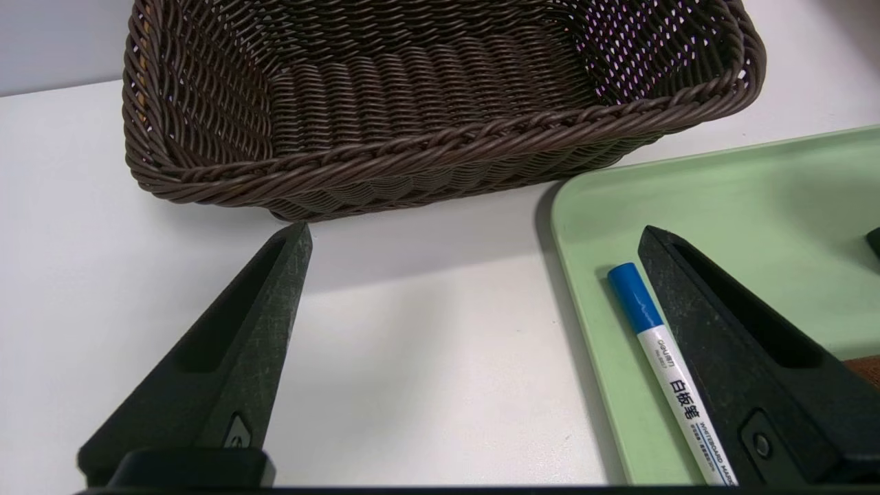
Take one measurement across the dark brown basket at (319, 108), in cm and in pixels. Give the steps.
Real size ~ 28.0 cm
Edges: (123, 110), (738, 110)
Size in pixels = 738 - 123 = 615 px
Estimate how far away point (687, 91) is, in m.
0.198
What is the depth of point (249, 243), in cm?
28.7
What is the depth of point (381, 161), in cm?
18.6
